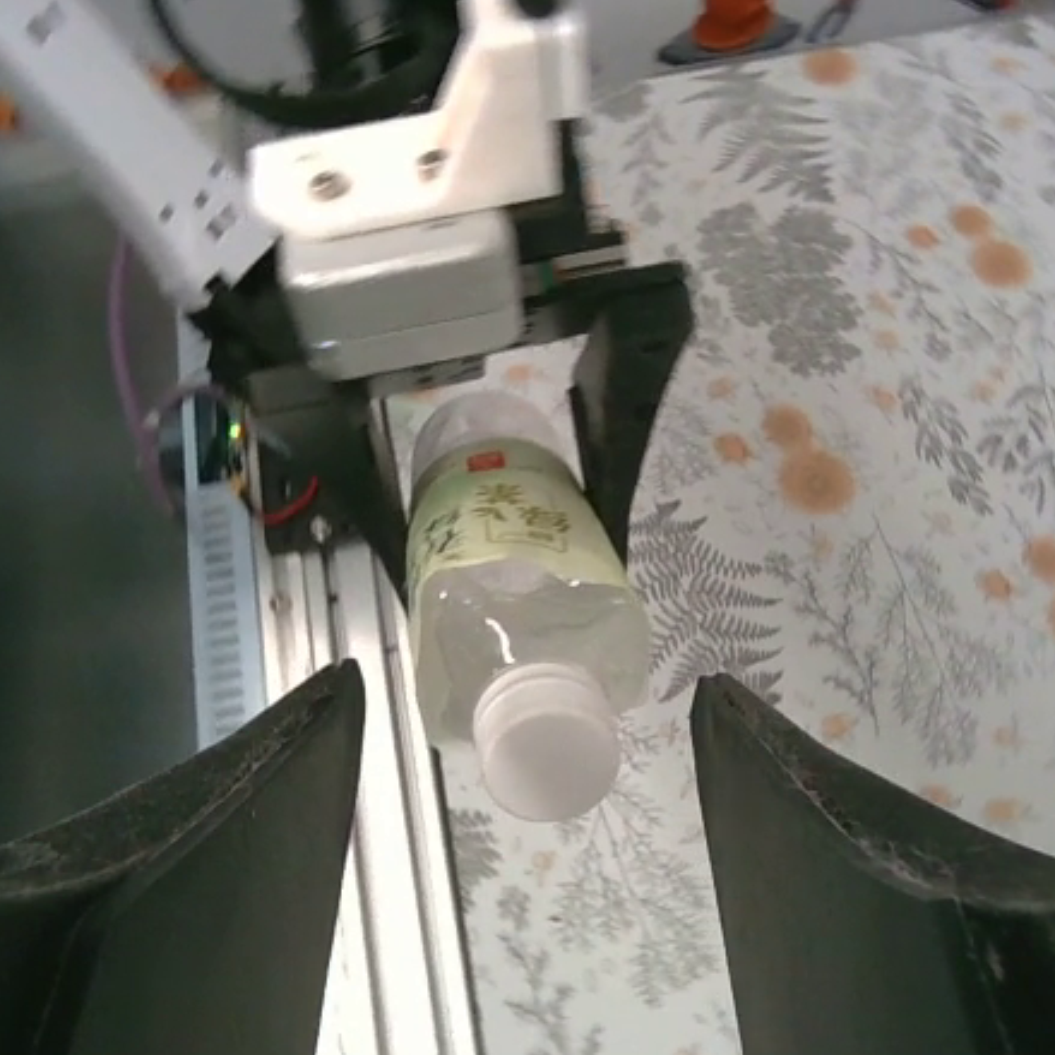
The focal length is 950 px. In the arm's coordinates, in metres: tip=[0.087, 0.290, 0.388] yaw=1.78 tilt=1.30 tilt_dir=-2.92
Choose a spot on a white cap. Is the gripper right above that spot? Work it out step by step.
White cap: pixel (546, 726)
Where the gripper would land: (539, 762)
Offset right in the image ≈ 0.001 m
Offset up in the image ≈ 0.006 m
Image right, in the arm's axes = (cos(yaw), sin(yaw)) = (cos(1.78), sin(1.78)) = (-0.208, 0.978)
Image up, in the arm's axes = (-sin(yaw), cos(yaw)) = (-0.978, -0.208)
Move = offset right · image right + offset up · image up = 0.001 · (-0.208, 0.978) + 0.006 · (-0.978, -0.208) = (-0.006, 0.000) m
New position = tip + move = (0.087, 0.290) + (-0.006, 0.000) = (0.081, 0.290) m
Length of the move = √((-0.006)² + 0.000²) = 0.006 m
Lined up (within 0.02 m)? 0.006 < 0.02, so yes
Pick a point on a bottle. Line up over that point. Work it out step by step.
Bottle: pixel (529, 633)
Where the gripper would land: (539, 762)
Offset right in the image ≈ -0.003 m
Offset up in the image ≈ 0.033 m
Image right, in the arm's axes = (cos(yaw), sin(yaw)) = (cos(1.78), sin(1.78)) = (-0.208, 0.978)
Image up, in the arm's axes = (-sin(yaw), cos(yaw)) = (-0.978, -0.208)
Move = offset right · image right + offset up · image up = -0.003 · (-0.208, 0.978) + 0.033 · (-0.978, -0.208) = (-0.032, -0.010) m
New position = tip + move = (0.087, 0.290) + (-0.032, -0.010) = (0.055, 0.280) m
Length of the move = √((-0.032)² + (-0.010)²) = 0.034 m
Lined up to begin with (within 0.02 m)? 0.034 ≥ 0.02, so no
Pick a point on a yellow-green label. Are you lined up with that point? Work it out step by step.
Yellow-green label: pixel (498, 498)
Where the gripper would land: (539, 762)
Offset right in the image ≈ -0.014 m
Offset up in the image ≈ 0.081 m
Image right, in the arm's axes = (cos(yaw), sin(yaw)) = (cos(1.78), sin(1.78)) = (-0.208, 0.978)
Image up, in the arm's axes = (-sin(yaw), cos(yaw)) = (-0.978, -0.208)
Move = offset right · image right + offset up · image up = -0.014 · (-0.208, 0.978) + 0.081 · (-0.978, -0.208) = (-0.076, -0.031) m
New position = tip + move = (0.087, 0.290) + (-0.076, -0.031) = (0.011, 0.259) m
Length of the move = √((-0.076)² + (-0.031)²) = 0.082 m
Lined up (within 0.02 m)? 0.082 ≥ 0.02, so no
